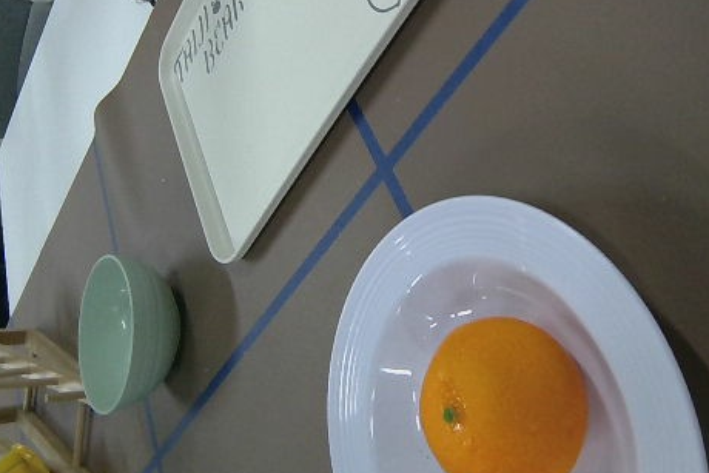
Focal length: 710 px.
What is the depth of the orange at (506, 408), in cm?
29.9
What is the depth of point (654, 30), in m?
0.32
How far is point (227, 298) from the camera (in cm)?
57.7
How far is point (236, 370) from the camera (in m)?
0.55
